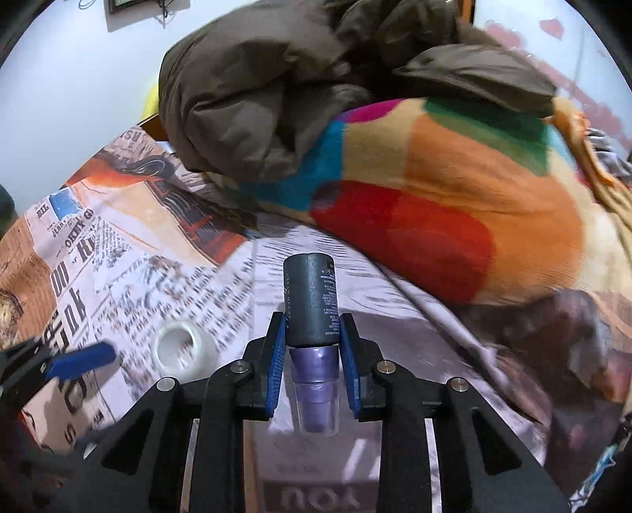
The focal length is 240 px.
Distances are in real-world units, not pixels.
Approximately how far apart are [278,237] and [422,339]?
142 millimetres

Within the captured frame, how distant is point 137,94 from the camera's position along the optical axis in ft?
2.261

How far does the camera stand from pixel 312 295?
0.113m

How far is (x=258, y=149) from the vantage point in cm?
16.1

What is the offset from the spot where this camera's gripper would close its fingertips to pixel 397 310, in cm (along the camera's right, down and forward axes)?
(6.2, -0.1, 3.5)

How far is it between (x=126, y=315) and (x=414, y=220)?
0.265 meters

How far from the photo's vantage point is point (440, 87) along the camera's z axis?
167 mm

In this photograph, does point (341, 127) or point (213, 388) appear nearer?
point (213, 388)

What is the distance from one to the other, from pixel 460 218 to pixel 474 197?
2.4cm

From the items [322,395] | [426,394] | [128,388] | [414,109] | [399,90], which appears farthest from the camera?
[399,90]

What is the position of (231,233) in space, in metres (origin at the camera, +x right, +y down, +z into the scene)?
(-0.067, -0.024, 0.203)

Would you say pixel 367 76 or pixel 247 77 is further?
pixel 367 76

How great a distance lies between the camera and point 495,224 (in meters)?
0.162

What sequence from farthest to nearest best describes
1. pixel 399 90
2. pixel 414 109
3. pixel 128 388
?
pixel 399 90, pixel 414 109, pixel 128 388

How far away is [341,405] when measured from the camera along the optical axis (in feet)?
0.412

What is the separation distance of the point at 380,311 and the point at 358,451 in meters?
0.095

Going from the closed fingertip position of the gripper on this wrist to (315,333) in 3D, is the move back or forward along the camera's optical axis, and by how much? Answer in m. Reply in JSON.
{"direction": "back", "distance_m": 0.025}

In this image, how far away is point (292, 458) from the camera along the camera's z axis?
10.8 centimetres

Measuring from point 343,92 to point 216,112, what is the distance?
0.422 ft

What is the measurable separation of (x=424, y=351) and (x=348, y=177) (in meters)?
0.167

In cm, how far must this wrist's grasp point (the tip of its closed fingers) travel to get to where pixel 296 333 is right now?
2.4

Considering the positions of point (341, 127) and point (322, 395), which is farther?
point (341, 127)

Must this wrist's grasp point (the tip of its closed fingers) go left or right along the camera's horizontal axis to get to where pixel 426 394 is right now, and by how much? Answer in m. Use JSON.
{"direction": "right", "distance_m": 0.037}

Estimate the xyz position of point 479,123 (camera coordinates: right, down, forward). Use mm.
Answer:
(168, -136, 167)

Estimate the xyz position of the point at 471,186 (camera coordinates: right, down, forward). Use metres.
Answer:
(0.142, -0.065, 0.171)

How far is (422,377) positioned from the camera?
0.431ft

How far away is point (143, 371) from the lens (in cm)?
13.3
